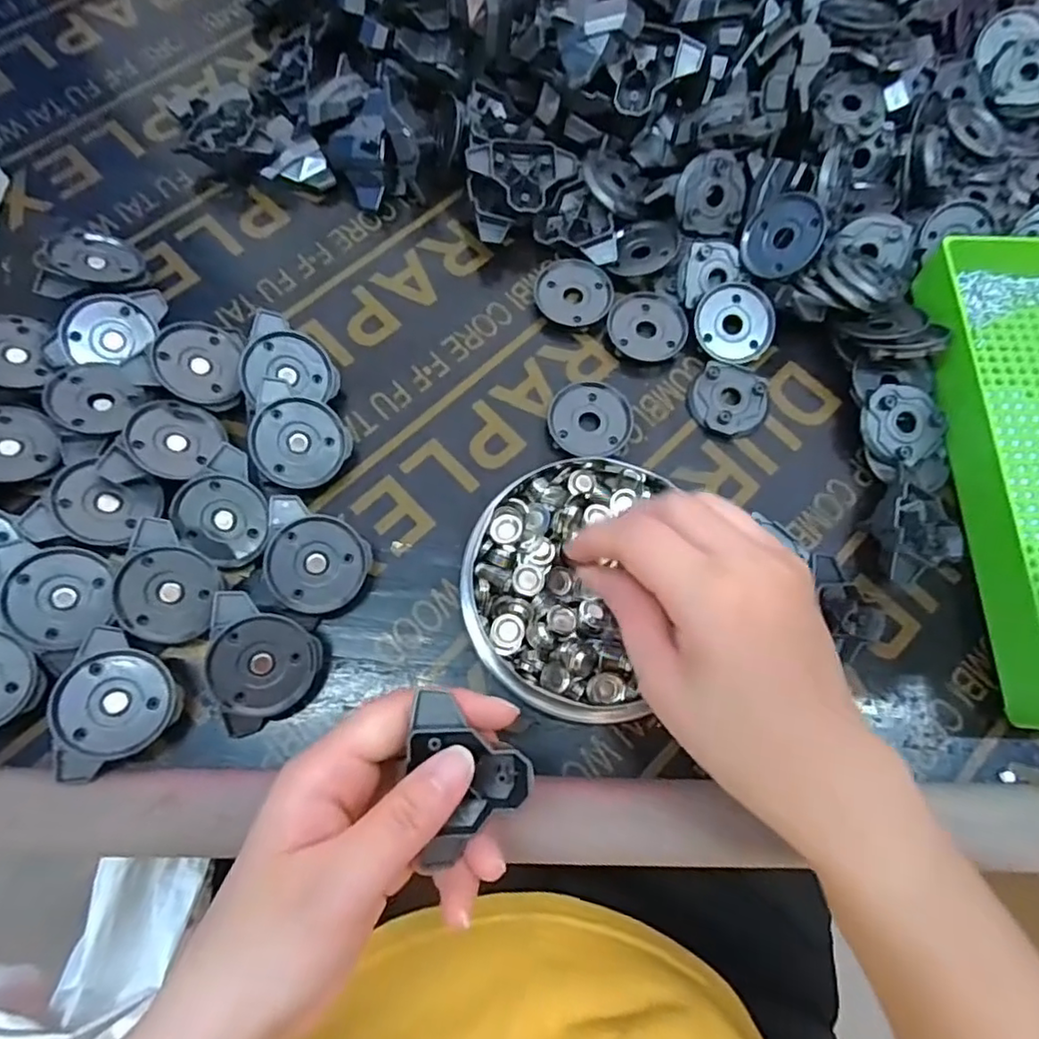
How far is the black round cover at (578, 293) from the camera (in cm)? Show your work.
Edge pixels: (533, 293), (613, 293)
True size ≈ 4.5 cm
Apparent size = 613 - 533 = 80 px
Focal length ≈ 620 px
Distance from the camera = focal length × true size / apparent size = 620 × 4.5 / 80 = 34.9 cm
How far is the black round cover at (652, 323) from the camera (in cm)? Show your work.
Edge pixels: (606, 328), (688, 328)
True size ≈ 4.5 cm
Apparent size = 688 - 606 = 82 px
Distance from the camera = focal length × true size / apparent size = 620 × 4.5 / 82 = 34.0 cm
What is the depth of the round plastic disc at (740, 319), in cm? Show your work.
Edge pixels: (693, 324), (776, 324)
True size ≈ 4.4 cm
Apparent size = 776 - 693 = 83 px
Distance from the camera = focal length × true size / apparent size = 620 × 4.4 / 83 = 32.9 cm
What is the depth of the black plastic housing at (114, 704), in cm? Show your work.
Edge pixels: (93, 630), (93, 777)
True size ≈ 6.1 cm
Apparent size = 777 - 630 = 147 px
Distance from the camera = focal length × true size / apparent size = 620 × 6.1 / 147 = 25.7 cm
